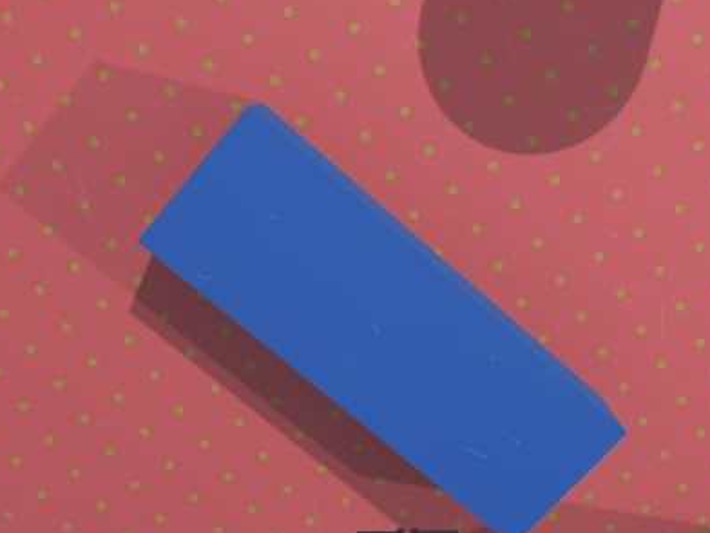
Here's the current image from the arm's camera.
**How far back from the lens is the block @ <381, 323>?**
Estimated at 26.4 cm.

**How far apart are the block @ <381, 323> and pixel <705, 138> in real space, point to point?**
Around 13.2 cm, point to point.

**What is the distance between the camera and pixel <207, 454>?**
I'd estimate 31.2 cm.

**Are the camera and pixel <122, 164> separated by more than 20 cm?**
yes

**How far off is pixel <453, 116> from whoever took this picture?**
Approximately 28.4 cm.

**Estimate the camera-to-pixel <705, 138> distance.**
28.2 cm, roughly.

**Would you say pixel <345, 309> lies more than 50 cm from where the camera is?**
no

